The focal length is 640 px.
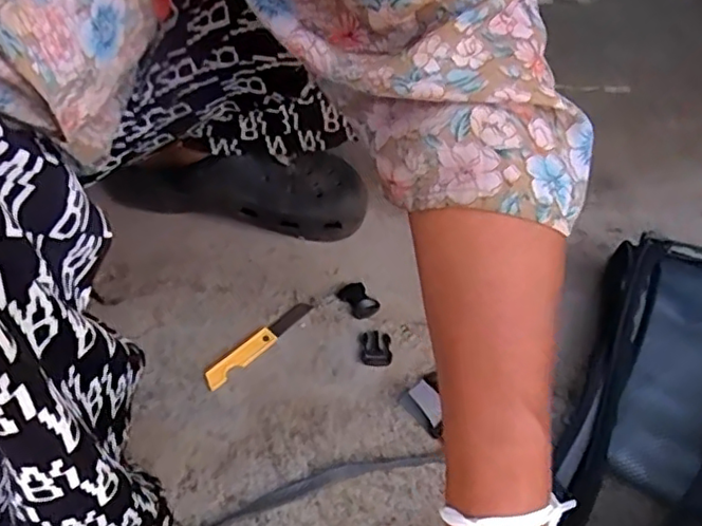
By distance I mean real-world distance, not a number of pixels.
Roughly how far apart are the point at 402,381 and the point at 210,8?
0.32 metres

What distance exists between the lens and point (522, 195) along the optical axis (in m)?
0.27

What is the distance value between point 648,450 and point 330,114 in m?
0.37

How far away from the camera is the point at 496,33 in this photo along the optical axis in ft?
0.90

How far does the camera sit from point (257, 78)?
433 millimetres

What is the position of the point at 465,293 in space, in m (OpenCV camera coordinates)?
(0.048, 0.013, 0.269)

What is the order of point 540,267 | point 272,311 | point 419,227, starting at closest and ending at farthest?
point 540,267
point 419,227
point 272,311

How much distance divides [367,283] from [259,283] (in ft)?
0.33

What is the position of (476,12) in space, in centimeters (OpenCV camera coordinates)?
(5.1, -10.1, 25.8)

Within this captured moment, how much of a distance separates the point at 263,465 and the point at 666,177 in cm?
54.3

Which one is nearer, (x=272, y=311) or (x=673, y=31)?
(x=272, y=311)

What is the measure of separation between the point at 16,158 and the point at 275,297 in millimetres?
391

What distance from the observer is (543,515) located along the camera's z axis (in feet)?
0.81

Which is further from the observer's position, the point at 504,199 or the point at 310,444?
the point at 310,444

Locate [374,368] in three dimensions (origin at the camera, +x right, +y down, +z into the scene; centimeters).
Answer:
(2.0, 8.9, 54.4)

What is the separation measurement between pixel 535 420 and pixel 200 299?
1.274ft

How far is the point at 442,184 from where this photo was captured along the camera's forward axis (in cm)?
28.0

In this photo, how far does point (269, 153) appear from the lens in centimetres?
58.7

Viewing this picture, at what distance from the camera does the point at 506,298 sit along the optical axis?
26.0 cm

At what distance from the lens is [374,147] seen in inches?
12.22

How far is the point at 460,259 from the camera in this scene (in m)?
0.27

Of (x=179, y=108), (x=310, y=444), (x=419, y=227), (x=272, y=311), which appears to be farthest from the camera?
(x=272, y=311)

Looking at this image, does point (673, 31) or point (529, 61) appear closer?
point (529, 61)
